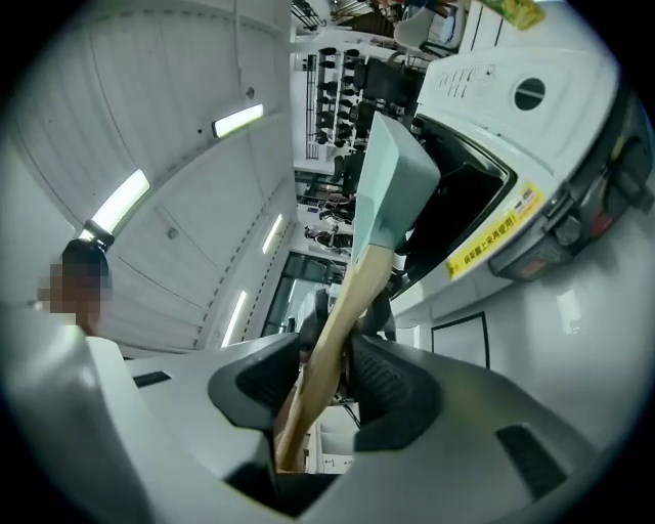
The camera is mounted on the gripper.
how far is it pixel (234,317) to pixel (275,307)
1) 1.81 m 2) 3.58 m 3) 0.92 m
1)
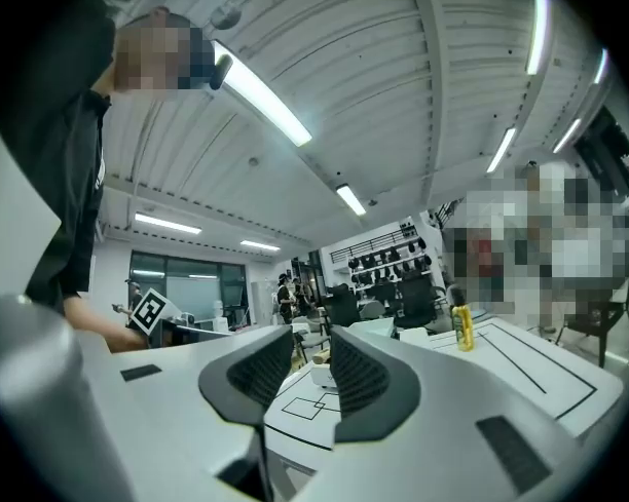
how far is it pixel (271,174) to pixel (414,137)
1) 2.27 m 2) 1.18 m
1)
